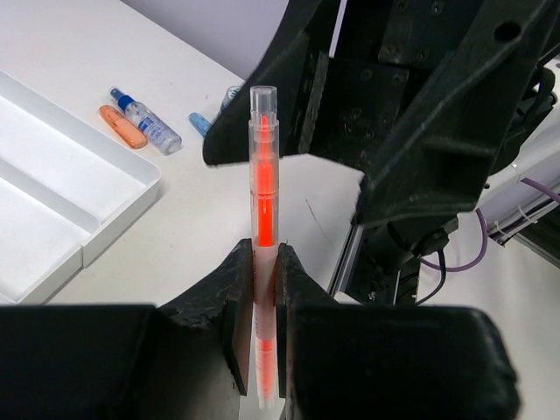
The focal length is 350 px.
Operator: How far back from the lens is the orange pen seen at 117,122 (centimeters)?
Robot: ~47.5 centimeters
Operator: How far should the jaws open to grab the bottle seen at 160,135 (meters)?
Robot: ~0.031 meters
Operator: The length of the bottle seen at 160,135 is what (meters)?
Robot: ~0.132 meters
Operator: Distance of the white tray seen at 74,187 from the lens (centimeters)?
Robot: ~39.5 centimeters
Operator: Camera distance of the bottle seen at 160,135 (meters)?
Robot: ~0.479 meters
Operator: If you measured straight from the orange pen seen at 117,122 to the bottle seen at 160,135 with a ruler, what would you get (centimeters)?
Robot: ~6.2 centimeters
